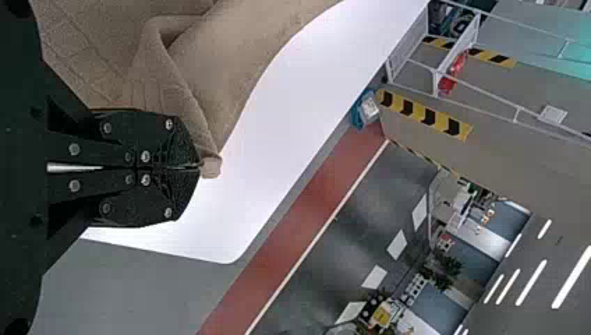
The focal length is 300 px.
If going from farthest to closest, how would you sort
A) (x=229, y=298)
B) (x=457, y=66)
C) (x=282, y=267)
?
1. (x=282, y=267)
2. (x=229, y=298)
3. (x=457, y=66)

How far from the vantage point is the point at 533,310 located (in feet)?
18.853

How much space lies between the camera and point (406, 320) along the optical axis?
1320.7 centimetres

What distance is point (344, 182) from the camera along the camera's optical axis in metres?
3.024

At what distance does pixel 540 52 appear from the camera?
2.109m

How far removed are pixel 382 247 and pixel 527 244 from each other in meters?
6.723

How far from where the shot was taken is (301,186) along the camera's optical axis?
7.939 ft

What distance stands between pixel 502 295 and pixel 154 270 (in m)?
10.206

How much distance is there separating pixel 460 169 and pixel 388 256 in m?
4.776

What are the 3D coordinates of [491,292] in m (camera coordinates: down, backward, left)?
(4.426, -10.523, -6.713)

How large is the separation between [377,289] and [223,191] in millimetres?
8583

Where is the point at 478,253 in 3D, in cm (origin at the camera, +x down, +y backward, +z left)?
(374.1, -1290.9, -768.2)

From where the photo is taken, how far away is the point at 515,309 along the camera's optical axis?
6821mm

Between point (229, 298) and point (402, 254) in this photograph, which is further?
point (402, 254)

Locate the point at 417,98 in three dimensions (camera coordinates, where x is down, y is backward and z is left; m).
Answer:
(-0.531, -2.363, -0.919)

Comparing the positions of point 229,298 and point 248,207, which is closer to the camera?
point 248,207

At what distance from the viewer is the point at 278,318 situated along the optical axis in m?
3.570

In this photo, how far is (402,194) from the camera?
503.8 cm

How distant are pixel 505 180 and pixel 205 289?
238.0 centimetres

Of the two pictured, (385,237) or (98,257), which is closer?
(98,257)

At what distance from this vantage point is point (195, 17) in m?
0.362

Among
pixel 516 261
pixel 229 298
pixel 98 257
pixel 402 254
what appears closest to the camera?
pixel 98 257

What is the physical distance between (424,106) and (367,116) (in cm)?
43.8
